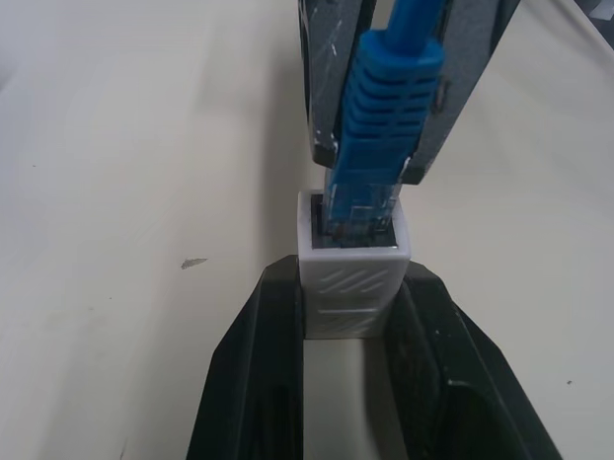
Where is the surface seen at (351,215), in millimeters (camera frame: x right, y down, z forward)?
(8, -3, 69)

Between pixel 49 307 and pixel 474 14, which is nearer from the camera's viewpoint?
pixel 474 14

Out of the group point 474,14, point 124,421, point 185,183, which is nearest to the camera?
point 474,14

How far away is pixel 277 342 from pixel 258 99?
0.116 m

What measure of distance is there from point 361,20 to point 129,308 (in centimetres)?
8.4

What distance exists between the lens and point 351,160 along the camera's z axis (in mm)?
62

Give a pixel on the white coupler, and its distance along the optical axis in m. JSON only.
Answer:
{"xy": [353, 285], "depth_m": 0.076}

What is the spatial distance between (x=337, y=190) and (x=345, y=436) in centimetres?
5.2

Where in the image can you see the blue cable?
(380, 121)

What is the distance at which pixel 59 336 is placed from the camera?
9.4 centimetres

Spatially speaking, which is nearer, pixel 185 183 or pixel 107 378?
pixel 107 378

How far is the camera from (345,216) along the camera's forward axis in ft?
0.228

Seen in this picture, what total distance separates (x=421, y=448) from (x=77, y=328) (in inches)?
3.25

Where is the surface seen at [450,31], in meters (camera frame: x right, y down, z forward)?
(0.022, -0.030, 0.059)

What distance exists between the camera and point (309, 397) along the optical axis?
0.084 metres

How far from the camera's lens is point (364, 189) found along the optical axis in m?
0.066

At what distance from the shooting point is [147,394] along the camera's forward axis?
0.284ft

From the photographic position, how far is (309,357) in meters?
0.089

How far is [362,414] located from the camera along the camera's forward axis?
0.083 metres
